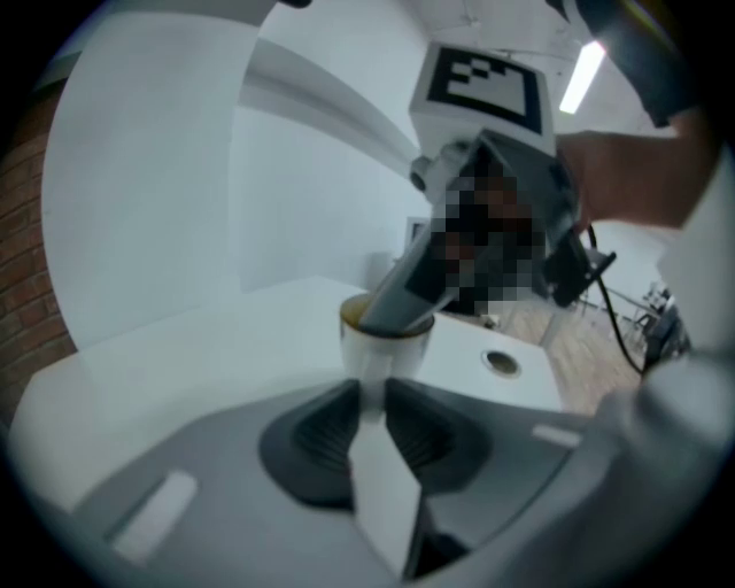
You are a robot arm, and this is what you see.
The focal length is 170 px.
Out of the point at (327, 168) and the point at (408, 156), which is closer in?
The point at (327, 168)
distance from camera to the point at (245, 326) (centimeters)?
Around 27.2 cm
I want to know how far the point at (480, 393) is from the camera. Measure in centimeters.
Around 21.0 cm
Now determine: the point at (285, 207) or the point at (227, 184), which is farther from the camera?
The point at (285, 207)
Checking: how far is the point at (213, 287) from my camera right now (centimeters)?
Around 31.2 cm
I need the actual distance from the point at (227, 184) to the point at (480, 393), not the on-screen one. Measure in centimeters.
Around 76.4 cm
